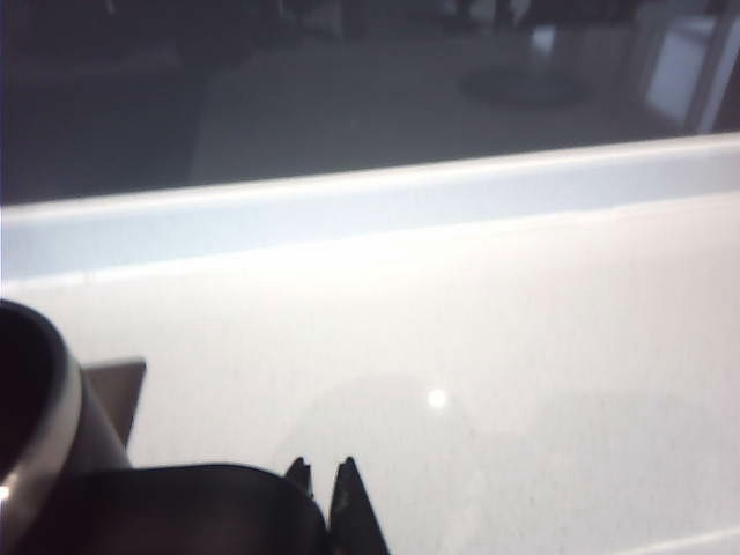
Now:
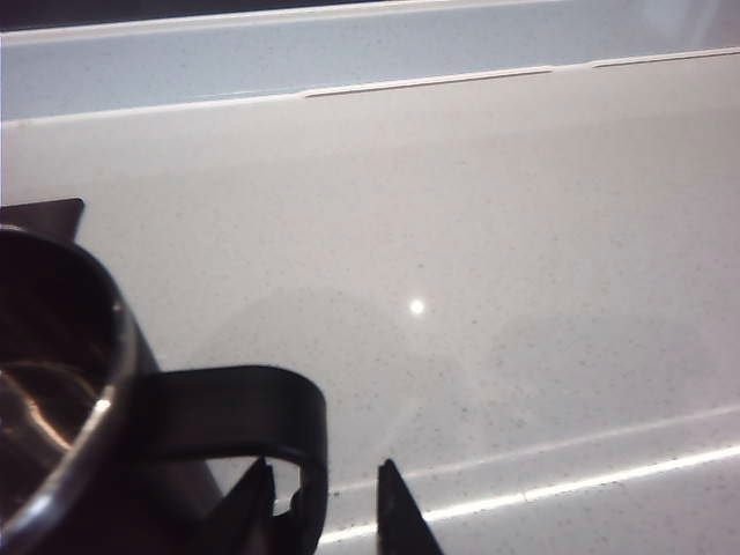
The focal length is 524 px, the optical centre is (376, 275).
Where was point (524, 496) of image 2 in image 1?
out of view
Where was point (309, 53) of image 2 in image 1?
[354, 212]
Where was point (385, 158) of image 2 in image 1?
[427, 313]
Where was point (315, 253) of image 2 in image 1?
[366, 420]
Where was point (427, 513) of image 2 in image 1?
out of view
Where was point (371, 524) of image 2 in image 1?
out of view
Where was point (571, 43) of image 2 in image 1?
[596, 196]
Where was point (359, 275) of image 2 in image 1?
[410, 446]
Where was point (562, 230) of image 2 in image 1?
[606, 396]
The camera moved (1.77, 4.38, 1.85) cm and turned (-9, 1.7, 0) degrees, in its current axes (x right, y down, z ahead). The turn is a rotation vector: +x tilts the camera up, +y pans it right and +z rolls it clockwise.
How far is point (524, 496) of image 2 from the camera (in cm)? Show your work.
In image 1: out of view, so can't triangulate
Depth ≈ 18.2 cm
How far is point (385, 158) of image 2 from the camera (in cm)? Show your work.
In image 1: (427, 313)
Lens distortion: small
With the camera's turn undone = (427, 313) rotated by (9, -1.7, 0) degrees = (411, 231)
Parallax in y = 231 - 158 = 73 px
Pixels from centre = 231 - 275 = -44 px
Depth = (focal length × move down - pixels from centre × move ahead) / parallax = (524 × 4.38 - (-44) × 1.85) / 73 = (2295.12 - (-81.4)) / 73 = 2376.52 / 73 = 32.6 cm
